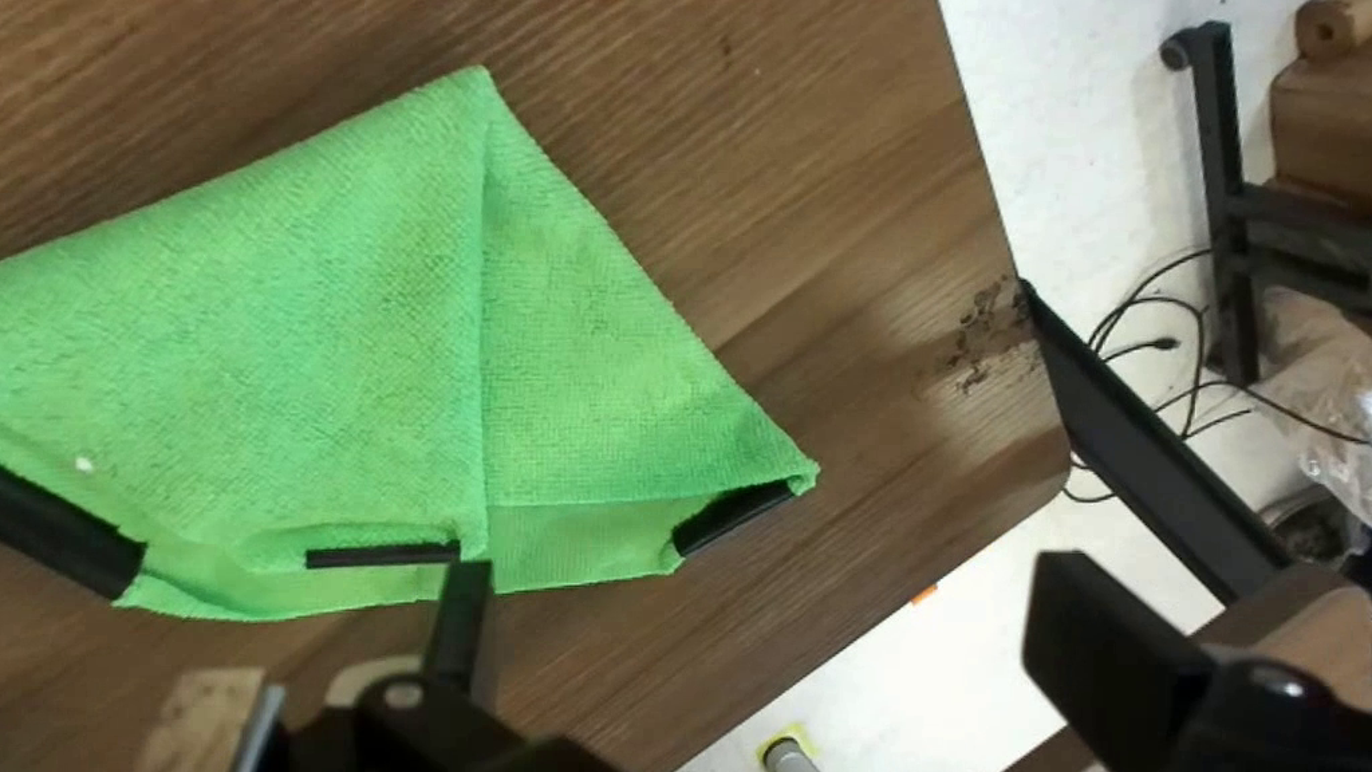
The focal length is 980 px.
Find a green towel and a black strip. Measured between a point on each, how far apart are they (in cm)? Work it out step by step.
Green towel: at (359, 353), depth ~ 28.3 cm
Black strip: at (14, 511), depth ~ 28.5 cm
Difference across the image ~ 11.1 cm
Depth difference = 28.5 - 28.3 = 0.2 cm
Total distance = sqrt(difference across the image**2 + depth difference**2) = sqrt(11.1**2 + 0.2**2) = 11.1 cm
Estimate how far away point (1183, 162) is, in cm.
128.5
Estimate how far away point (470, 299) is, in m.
0.29
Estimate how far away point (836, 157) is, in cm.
32.4
